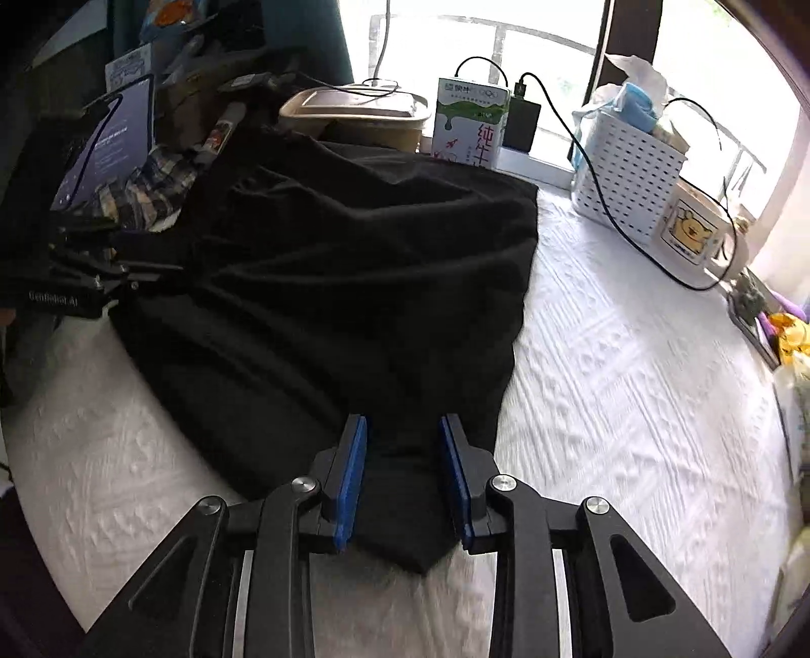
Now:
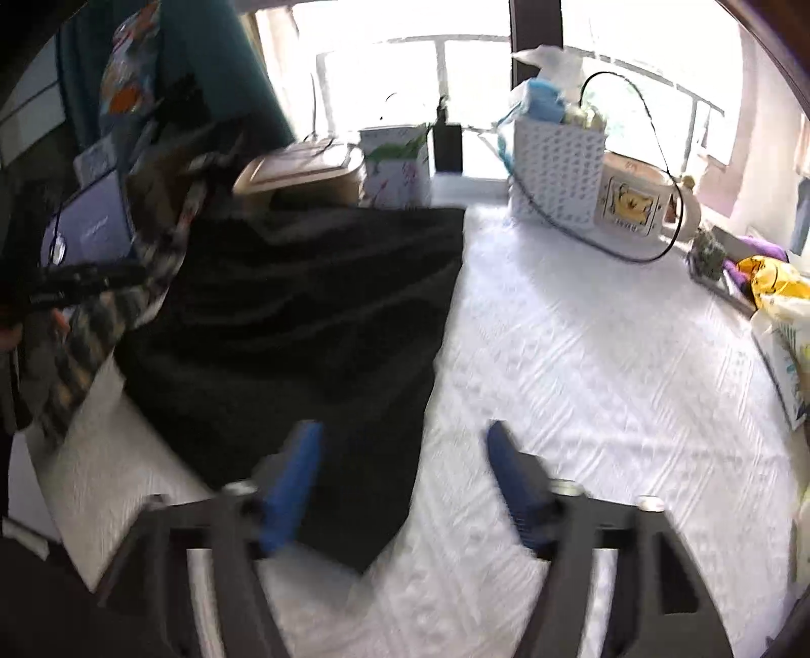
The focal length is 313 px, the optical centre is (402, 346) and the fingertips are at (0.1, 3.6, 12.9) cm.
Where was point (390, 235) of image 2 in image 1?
[471, 190]
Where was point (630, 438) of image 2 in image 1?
[681, 462]
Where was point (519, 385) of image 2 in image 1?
[593, 387]
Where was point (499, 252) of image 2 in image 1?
[567, 241]
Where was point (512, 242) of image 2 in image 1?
[578, 235]
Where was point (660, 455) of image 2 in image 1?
[702, 484]
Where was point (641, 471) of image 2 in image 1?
[687, 497]
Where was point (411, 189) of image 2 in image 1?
[483, 153]
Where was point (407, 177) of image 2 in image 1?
[482, 140]
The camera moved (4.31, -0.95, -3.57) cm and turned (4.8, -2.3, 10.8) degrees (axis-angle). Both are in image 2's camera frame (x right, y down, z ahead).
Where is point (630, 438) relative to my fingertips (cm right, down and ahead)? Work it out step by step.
Same point in image 1: (681, 462)
Lens distortion: too large to triangulate
Estimated depth ≈ 14.0 cm
Right of the camera ≈ 13.2 cm
Down from the camera ≈ 5.4 cm
Offset = (right, down, depth) - fingertips = (13.2, 5.4, 14.0) - (0.1, 3.6, 12.9) = (13.1, 1.8, 1.1) cm
Between the fingers? no
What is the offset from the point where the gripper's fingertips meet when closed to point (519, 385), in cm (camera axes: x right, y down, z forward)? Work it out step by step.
Same point in image 1: (593, 387)
Lens distortion: too large to triangulate
Estimated depth ≈ 17.6 cm
Right of the camera ≈ 7.0 cm
Down from the camera ≈ 2.3 cm
Offset = (right, down, depth) - fingertips = (7.0, 2.3, 17.6) - (0.1, 3.6, 12.9) = (6.9, -1.3, 4.7) cm
Between the fingers? no
